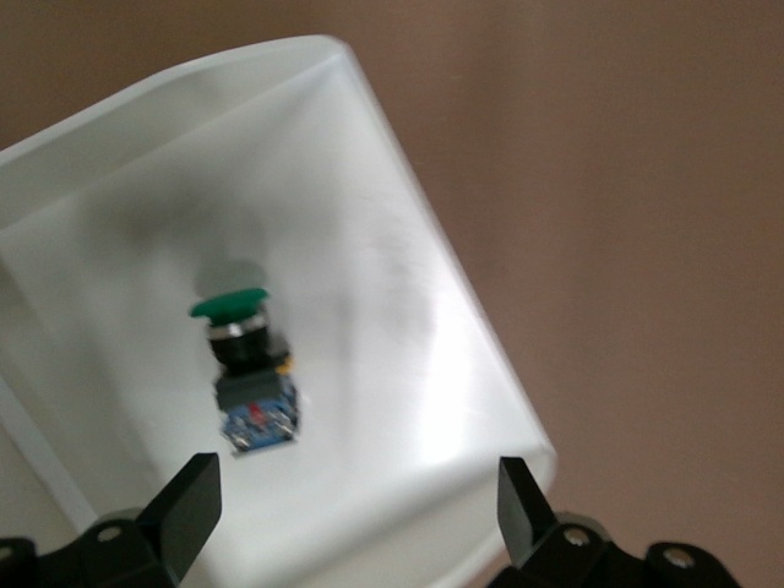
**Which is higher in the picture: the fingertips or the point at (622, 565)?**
the fingertips

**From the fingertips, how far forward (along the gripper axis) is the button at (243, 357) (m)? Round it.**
0.10 m

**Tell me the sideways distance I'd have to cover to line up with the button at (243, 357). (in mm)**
70 mm to the left

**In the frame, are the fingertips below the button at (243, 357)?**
yes

